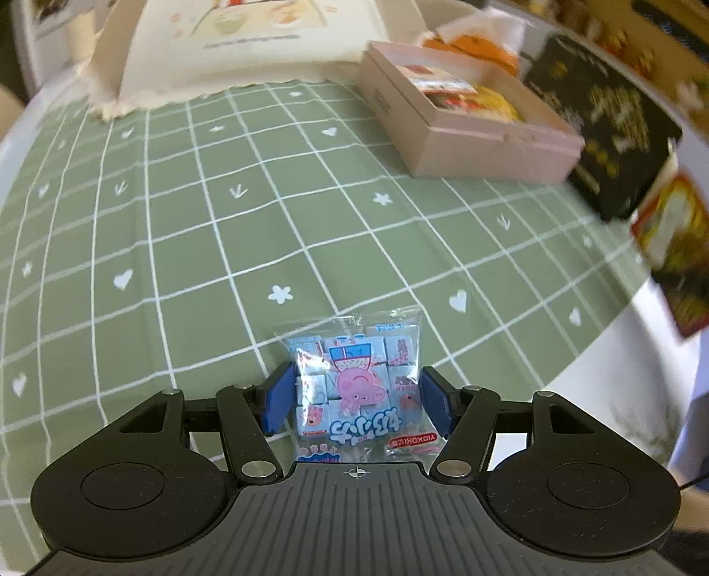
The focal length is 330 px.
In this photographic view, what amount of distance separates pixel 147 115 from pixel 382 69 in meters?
0.262

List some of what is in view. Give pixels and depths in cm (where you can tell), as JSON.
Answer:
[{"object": "green checked tablecloth", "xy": [177, 231], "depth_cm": 20.3}, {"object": "clear blue candy bag", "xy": [357, 386]}, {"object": "cream printed bag", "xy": [248, 49], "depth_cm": 30.5}, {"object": "pink open box", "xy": [479, 133], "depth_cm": 23.8}]

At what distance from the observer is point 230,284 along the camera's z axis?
18.8cm

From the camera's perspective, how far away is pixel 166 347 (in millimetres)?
160

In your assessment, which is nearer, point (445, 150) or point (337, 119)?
point (445, 150)

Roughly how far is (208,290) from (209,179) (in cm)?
10.6

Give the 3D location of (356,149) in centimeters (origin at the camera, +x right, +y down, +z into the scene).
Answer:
(0.2, -12.8, 27.6)

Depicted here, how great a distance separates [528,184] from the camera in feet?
0.987

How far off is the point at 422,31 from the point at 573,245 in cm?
59.6

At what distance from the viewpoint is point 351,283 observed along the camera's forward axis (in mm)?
200

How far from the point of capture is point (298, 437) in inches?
5.21

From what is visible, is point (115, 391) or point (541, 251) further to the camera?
point (541, 251)

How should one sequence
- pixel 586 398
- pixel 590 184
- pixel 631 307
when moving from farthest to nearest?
pixel 590 184 → pixel 631 307 → pixel 586 398

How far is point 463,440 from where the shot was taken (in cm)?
7.1

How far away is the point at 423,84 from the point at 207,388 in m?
0.324

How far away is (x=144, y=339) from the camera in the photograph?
0.160 meters

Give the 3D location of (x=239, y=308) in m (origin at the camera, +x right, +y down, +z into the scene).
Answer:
(-0.065, 0.008, 0.181)

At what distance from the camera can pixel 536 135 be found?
0.813 feet
